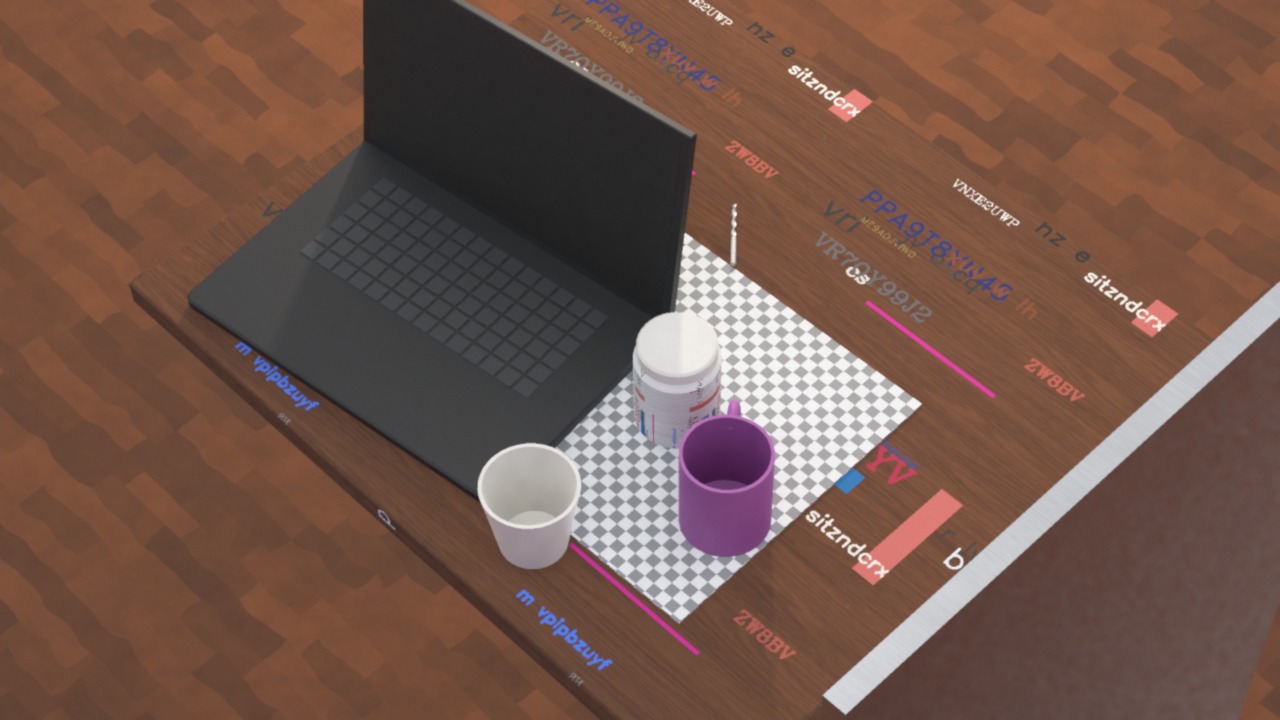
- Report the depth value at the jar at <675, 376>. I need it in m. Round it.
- Approx. 2.0 m.
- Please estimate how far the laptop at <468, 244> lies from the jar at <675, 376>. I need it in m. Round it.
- Approx. 0.3 m.
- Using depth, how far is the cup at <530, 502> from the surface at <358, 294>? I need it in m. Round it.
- Approx. 0.3 m.
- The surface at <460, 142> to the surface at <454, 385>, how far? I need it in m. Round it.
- Approx. 0.2 m.
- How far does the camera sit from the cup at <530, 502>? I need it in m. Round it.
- Approx. 2.1 m.
